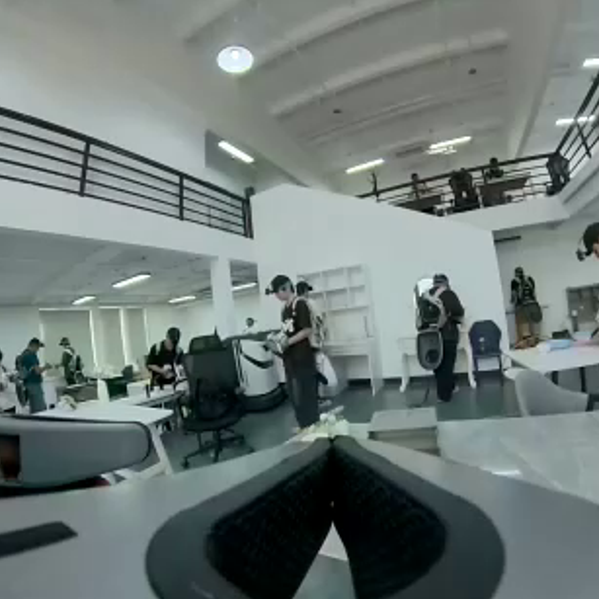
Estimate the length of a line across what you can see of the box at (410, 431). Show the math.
Real span ≈ 23.2 cm
Edges: (369, 431), (438, 431)
Apparent span = 438 − 369 = 69 px
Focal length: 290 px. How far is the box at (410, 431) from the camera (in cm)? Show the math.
Distance = focal length × real span / apparent span = 290 × 23.2 / 69 = 97.5 cm
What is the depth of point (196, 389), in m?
2.340
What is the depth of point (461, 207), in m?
5.495
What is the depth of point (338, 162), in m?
8.109
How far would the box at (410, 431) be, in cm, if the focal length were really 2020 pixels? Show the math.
Distance = focal length × real span / apparent span = 2020 × 23.2 / 69 = 679.2 cm
